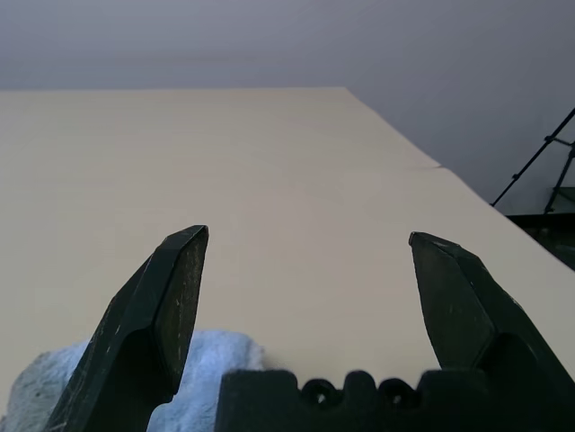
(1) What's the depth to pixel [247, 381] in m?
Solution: around 0.060 meters
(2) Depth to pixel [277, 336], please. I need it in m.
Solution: around 0.214 meters
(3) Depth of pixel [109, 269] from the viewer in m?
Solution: around 0.276 meters
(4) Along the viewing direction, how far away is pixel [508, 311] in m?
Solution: around 0.079 meters
